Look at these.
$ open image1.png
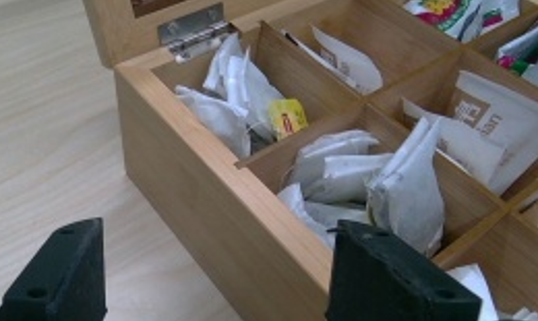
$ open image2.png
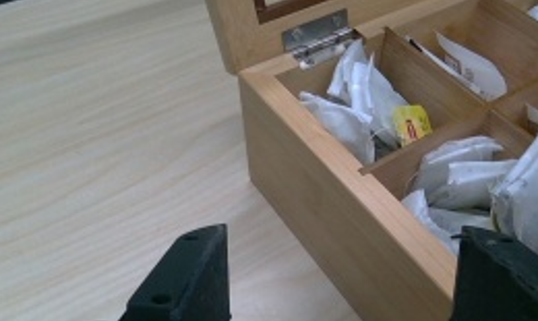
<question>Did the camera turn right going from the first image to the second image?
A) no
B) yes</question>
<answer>A)</answer>
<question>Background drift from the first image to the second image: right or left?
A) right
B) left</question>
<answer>A)</answer>
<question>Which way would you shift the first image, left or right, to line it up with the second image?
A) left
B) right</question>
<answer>B)</answer>
